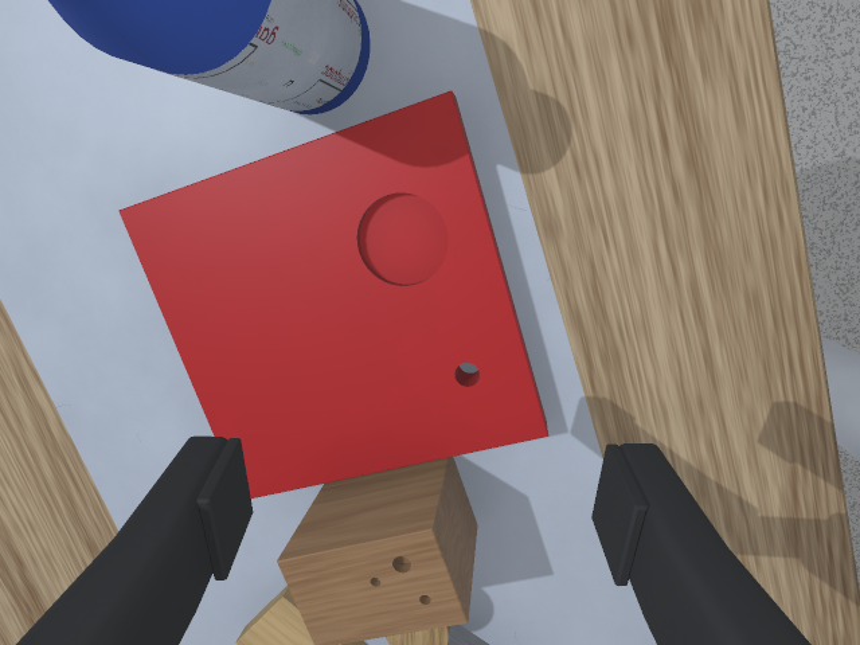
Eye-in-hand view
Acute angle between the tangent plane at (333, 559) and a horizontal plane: 0 degrees
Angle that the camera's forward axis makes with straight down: 17 degrees
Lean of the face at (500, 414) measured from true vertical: 90 degrees
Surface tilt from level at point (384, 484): 90 degrees
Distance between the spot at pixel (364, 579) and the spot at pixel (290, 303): 5 in
